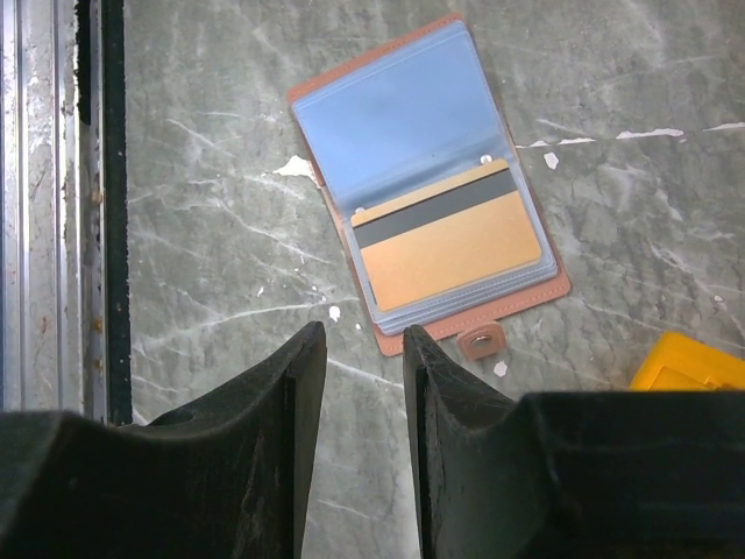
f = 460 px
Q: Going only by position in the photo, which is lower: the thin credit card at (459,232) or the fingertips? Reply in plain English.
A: In the photo, the fingertips appear lower than the thin credit card at (459,232).
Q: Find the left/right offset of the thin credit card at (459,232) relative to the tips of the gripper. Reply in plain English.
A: The lateral move that lines the hand up with the thin credit card at (459,232) is 42 mm to the right.
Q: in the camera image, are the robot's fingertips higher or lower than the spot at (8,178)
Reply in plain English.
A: In the camera image, the robot's fingertips appear lower than the spot at (8,178).
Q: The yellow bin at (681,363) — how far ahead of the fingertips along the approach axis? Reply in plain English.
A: For the fingertips to be even with the yellow bin at (681,363), the arm must advance 10 mm.
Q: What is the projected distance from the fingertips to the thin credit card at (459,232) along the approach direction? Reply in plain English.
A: The fingertips would draw even with the thin credit card at (459,232) after a forward move of 82 mm.
